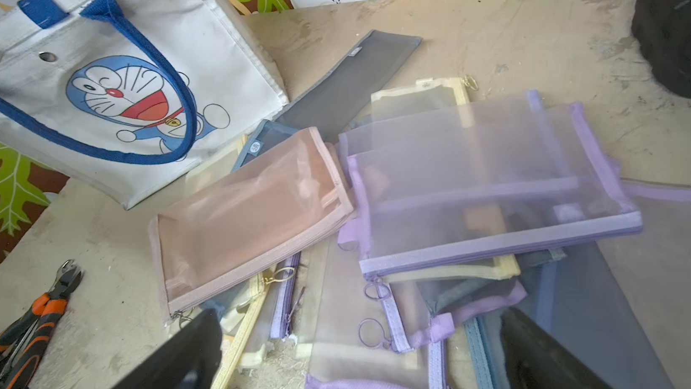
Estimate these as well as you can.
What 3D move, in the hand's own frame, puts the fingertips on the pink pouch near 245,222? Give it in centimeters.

Left by 13.3 centimeters, down by 11.5 centimeters and forward by 20.1 centimeters

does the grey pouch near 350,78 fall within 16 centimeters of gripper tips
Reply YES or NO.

NO

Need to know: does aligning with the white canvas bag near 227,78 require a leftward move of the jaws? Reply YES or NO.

YES

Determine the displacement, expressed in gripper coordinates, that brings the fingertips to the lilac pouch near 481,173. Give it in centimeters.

Right by 11.2 centimeters, down by 3.7 centimeters and forward by 16.9 centimeters

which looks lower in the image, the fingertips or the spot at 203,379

The spot at 203,379

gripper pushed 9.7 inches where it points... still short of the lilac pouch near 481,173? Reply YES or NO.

NO

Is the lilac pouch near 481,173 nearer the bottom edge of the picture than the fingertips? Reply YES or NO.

NO

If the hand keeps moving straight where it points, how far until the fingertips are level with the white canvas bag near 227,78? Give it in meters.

Around 0.342 meters

